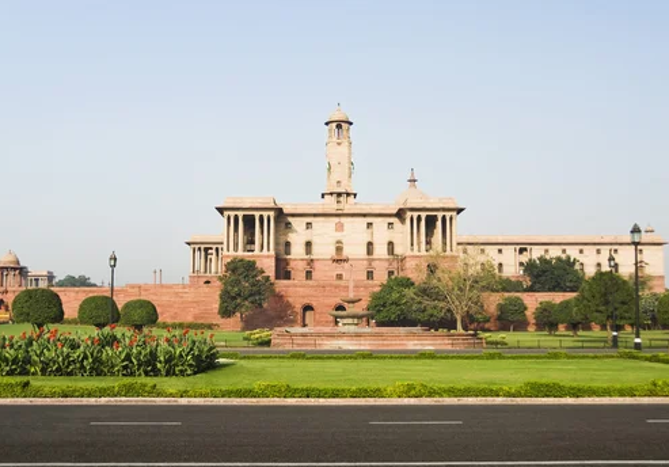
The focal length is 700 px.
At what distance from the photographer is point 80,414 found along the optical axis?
15061 mm

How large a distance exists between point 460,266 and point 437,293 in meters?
3.66

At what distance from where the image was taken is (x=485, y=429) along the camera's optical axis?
12983 mm

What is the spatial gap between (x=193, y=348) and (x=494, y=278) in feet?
167

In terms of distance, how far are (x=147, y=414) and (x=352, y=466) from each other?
6.79m

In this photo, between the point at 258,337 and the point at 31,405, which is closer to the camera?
the point at 31,405

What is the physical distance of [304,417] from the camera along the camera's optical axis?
14707 millimetres

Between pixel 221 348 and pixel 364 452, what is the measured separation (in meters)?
30.6

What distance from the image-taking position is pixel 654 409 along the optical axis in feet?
53.0

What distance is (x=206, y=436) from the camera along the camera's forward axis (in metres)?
12.3

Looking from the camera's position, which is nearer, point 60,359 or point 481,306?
point 60,359

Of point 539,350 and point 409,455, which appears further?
point 539,350

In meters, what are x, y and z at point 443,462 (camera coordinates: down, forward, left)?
(3.30, 10.13, -1.57)

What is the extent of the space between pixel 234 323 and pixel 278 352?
44.8 meters

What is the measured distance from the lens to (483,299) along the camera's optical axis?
73558 millimetres

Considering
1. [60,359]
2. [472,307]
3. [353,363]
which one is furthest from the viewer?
[472,307]

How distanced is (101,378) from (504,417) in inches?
488

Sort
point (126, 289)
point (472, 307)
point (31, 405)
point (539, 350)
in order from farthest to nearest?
1. point (126, 289)
2. point (472, 307)
3. point (539, 350)
4. point (31, 405)

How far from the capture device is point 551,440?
11.8 meters

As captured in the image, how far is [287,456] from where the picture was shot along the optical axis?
10.6 meters

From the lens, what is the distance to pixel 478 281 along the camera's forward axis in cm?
6834

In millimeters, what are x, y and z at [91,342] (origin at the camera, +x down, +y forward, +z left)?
(3542, 22836, 7861)

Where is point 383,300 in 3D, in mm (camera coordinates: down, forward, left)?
(6657, 69529, -4833)
